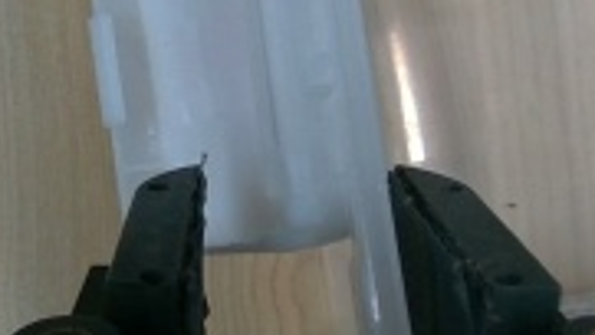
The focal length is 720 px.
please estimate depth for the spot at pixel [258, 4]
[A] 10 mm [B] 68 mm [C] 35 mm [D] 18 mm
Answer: [B]
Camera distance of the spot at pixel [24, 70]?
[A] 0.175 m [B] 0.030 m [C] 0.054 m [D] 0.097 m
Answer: [A]
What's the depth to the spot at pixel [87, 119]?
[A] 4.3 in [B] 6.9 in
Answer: [B]
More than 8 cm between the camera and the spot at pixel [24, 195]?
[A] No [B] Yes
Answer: [B]
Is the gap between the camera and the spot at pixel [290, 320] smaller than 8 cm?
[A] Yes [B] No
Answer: [B]
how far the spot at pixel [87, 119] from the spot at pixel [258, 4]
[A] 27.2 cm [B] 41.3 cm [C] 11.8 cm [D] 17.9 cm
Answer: [C]
